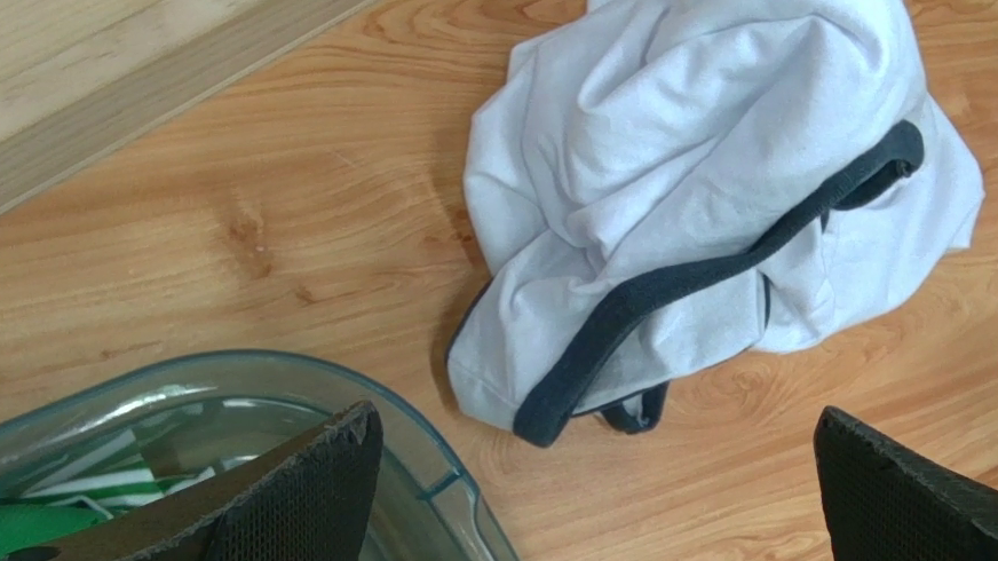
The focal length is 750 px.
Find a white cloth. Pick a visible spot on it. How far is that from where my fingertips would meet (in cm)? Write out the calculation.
Where the fingertips would meet: at (596, 425), depth ≈ 14.9 cm
White cloth: at (678, 112), depth ≈ 26.9 cm
Ahead = object depth - fingertip depth = 26.9 - 14.9 = 12.0 cm
Right of the fingertips ≈ 2.9 cm
Down from the fingertips ≈ -9.8 cm
Straight-line distance = √(ahead² + right² + down²) = √(12.0² + 2.9² + (-9.8)²) = 15.8 cm
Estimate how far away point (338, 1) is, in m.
0.316
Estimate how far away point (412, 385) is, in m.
0.330
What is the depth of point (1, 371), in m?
0.274
